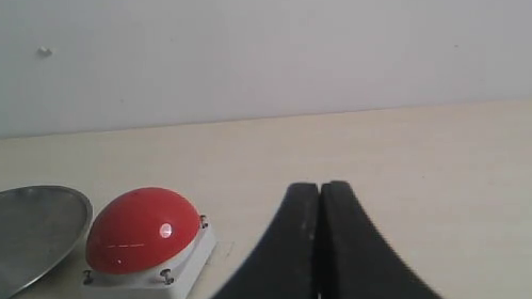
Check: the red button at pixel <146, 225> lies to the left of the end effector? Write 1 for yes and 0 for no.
1
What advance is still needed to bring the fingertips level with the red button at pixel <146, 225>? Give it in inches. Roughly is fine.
around 10 inches
